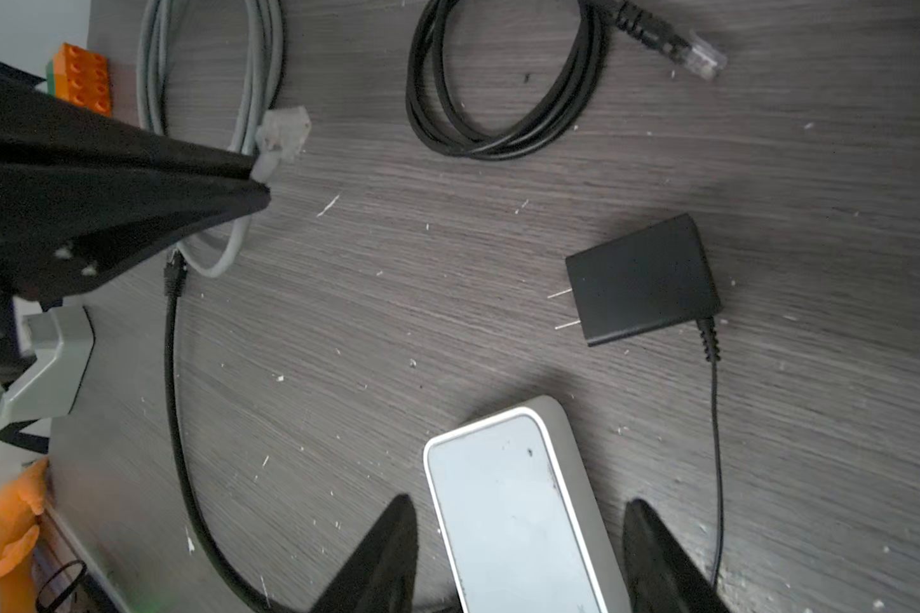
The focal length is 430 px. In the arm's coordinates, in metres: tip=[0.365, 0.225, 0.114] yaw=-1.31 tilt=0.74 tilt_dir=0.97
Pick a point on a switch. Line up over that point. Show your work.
Switch: pixel (518, 525)
Going straight down, the gripper lands at: (636, 418)
Error right in the image ≈ -0.045 m
Error up in the image ≈ -0.041 m
Image right, in the arm's axes = (cos(yaw), sin(yaw)) = (cos(-1.31), sin(-1.31)) = (0.258, -0.966)
Image up, in the arm's axes = (-sin(yaw), cos(yaw)) = (0.966, 0.258)
Move = error right × image right + error up × image up = -0.045 × (0.258, -0.966) + (-0.041) × (0.966, 0.258) = (-0.051, 0.033) m
Target = tip + move = (0.365, 0.225) + (-0.051, 0.033) = (0.314, 0.258) m
Length of the move = √((-0.051)² + 0.033²) = 0.061 m
Lined up before the move (within 0.02 m)? 0.061 ≥ 0.02, so no
